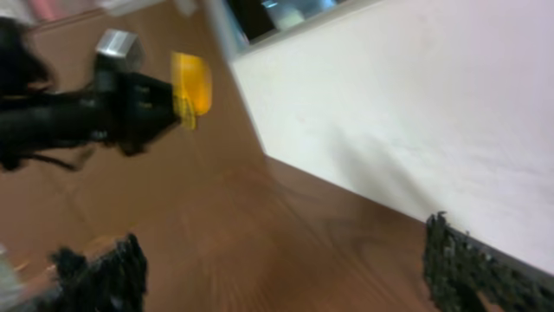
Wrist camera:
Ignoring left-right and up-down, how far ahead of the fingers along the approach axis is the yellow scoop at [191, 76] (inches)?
~8.3 inches
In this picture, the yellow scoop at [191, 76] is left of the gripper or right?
Left
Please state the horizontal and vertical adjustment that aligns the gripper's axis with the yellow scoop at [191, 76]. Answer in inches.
Left 3.3 inches and up 1.0 inches
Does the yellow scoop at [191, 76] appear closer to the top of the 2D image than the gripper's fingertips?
Yes
